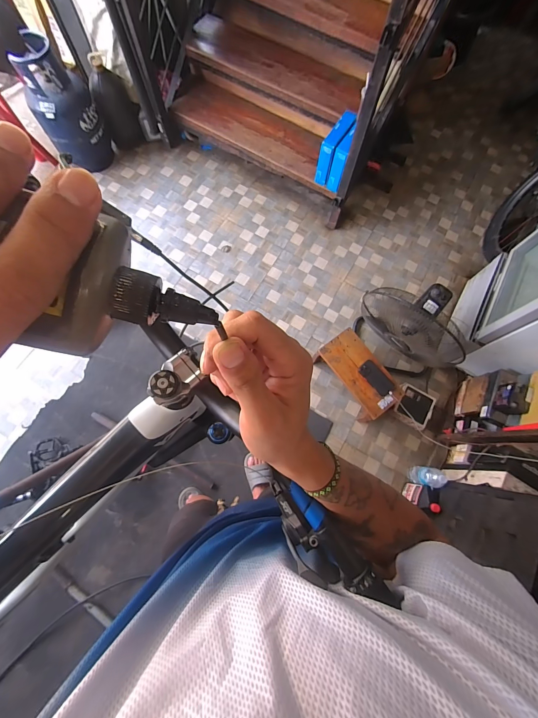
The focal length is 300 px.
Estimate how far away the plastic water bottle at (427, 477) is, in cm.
139.3
